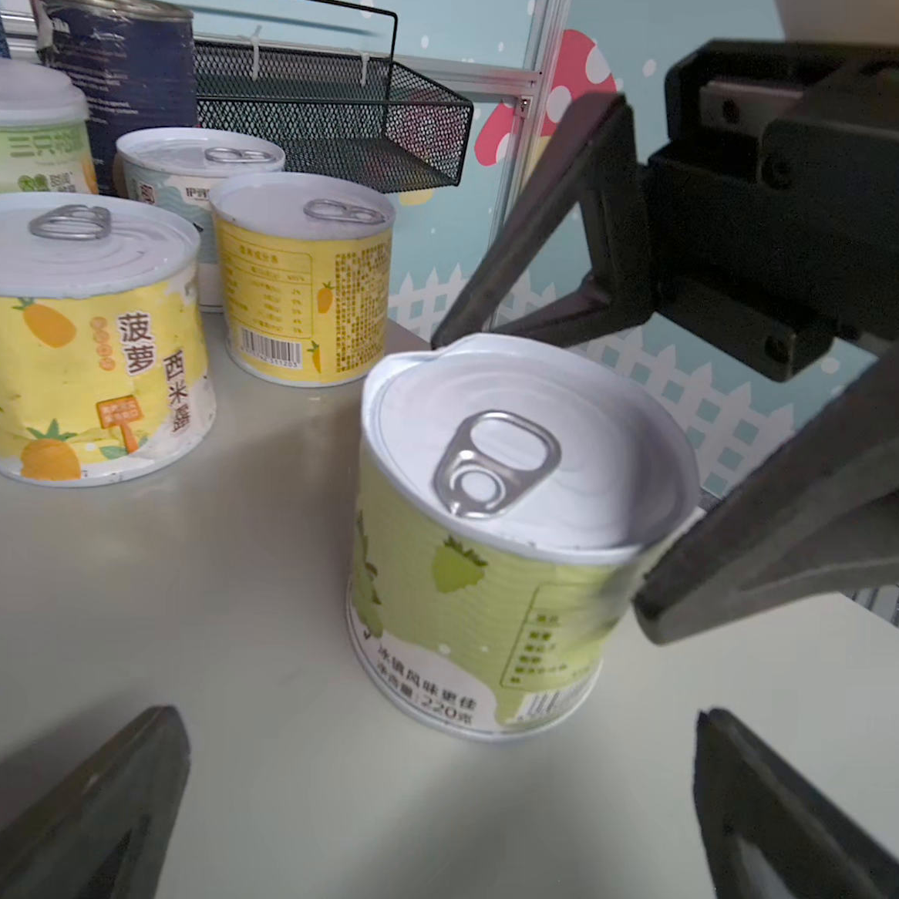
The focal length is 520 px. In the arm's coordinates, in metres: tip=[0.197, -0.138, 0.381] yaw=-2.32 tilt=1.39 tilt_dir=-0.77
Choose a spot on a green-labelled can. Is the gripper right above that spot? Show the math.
Green-labelled can: pixel (526, 466)
Where the gripper would land: (415, 808)
Gap right in the image ≈ 0.015 m
Gap up in the image ≈ 0.037 m
Image right, in the arm's axes = (cos(yaw), sin(yaw)) = (cos(-2.32), sin(-2.32)) = (-0.681, -0.732)
Image up, in the arm's axes = (-sin(yaw), cos(yaw)) = (0.732, -0.681)
Move = gap right × image right + gap up × image up = 0.015 × (-0.681, -0.732) + 0.037 × (0.732, -0.681) = (0.017, -0.036) m
New position = tip + move = (0.197, -0.138) + (0.017, -0.036) = (0.214, -0.174) m
Distance to move = √(0.017² + (-0.036)²) = 0.040 m
Lined up (within 0.02 m)? 0.040 ≥ 0.02, so no
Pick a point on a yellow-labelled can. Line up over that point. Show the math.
Yellow-labelled can: pixel (300, 227)
Where the gripper would land: (415, 808)
Gap right in the image ≈ -0.054 m
Gap up in the image ≈ 0.155 m
Image right, in the arm's axes = (cos(yaw), sin(yaw)) = (cos(-2.32), sin(-2.32)) = (-0.681, -0.732)
Image up, in the arm's axes = (-sin(yaw), cos(yaw)) = (0.732, -0.681)
Move = gap right × image right + gap up × image up = -0.054 × (-0.681, -0.732) + 0.155 × (0.732, -0.681) = (0.150, -0.066) m
New position = tip + move = (0.197, -0.138) + (0.150, -0.066) = (0.347, -0.204) m
Distance to move = √(0.150² + (-0.066)²) = 0.164 m
Lined up before the move (within 0.02 m)? 0.164 ≥ 0.02, so no
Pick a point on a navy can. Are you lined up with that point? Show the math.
Navy can: pixel (120, 45)
Where the gripper would land: (415, 808)
Gap right in the image ≈ -0.160 m
Gap up in the image ≈ 0.262 m
Image right, in the arm's axes = (cos(yaw), sin(yaw)) = (cos(-2.32), sin(-2.32)) = (-0.681, -0.732)
Image up, in the arm's axes = (-sin(yaw), cos(yaw)) = (0.732, -0.681)
Move = gap right × image right + gap up × image up = -0.160 × (-0.681, -0.732) + 0.262 × (0.732, -0.681) = (0.301, -0.061) m
New position = tip + move = (0.197, -0.138) + (0.301, -0.061) = (0.498, -0.199) m
Distance to move = √(0.301² + (-0.061)²) = 0.307 m
Lined up (within 0.02 m)? 0.307 ≥ 0.02, so no
